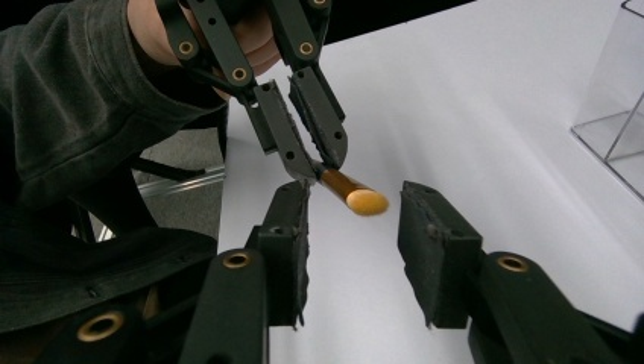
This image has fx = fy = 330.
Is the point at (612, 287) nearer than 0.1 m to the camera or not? no
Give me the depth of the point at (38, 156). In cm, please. 28.1 cm
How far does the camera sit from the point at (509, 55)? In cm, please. 35.5 cm
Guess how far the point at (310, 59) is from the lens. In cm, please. 12.9 cm
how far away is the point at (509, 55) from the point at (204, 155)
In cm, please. 128.7 cm
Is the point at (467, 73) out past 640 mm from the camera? no
